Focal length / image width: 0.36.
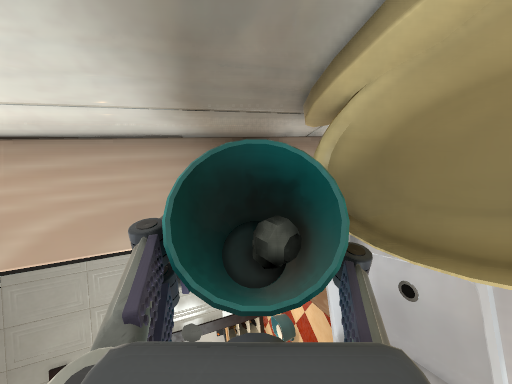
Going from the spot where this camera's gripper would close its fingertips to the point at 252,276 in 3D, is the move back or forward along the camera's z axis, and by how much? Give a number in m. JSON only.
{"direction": "forward", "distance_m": 0.027}

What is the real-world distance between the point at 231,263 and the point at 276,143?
0.355 ft

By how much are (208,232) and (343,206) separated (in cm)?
8.3

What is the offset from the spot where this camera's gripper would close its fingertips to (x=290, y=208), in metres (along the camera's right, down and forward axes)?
(0.023, -0.013, 0.002)

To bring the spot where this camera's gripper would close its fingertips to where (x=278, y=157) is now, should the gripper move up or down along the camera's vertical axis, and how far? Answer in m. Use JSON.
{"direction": "up", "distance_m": 0.041}

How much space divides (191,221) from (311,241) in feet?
0.213

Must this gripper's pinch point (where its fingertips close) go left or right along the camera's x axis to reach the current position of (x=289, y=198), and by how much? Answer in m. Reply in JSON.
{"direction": "right", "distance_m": 0.021}

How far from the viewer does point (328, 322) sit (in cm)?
223.7

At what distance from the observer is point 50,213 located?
0.158 meters

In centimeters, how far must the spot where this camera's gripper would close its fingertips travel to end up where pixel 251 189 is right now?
2.6

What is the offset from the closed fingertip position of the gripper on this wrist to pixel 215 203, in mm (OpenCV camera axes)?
(-24, -17, -7)

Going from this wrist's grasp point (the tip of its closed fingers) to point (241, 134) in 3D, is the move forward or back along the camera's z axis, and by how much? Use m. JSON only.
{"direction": "forward", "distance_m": 0.084}

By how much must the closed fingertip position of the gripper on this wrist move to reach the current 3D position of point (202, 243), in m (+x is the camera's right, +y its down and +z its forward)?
(-0.030, 0.006, -0.014)

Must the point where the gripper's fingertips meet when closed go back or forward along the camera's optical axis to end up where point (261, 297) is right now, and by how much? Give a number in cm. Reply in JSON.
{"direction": "back", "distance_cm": 4.0}

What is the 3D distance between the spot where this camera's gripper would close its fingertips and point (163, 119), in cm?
10.9

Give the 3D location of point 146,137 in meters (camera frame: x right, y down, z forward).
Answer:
(-0.103, -0.051, 0.189)

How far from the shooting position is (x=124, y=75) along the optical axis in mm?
102

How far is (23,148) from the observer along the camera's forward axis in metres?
0.156

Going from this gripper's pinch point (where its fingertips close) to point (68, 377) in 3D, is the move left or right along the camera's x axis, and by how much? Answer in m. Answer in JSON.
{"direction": "left", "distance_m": 0.033}

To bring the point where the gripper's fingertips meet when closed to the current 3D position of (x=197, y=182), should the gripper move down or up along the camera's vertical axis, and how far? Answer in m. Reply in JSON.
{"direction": "up", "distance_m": 0.028}
